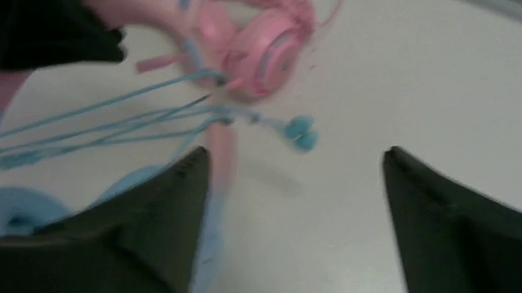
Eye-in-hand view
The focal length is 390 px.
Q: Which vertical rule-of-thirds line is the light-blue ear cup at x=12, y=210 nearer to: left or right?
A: Left
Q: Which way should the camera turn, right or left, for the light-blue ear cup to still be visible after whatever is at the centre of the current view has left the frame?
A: Left
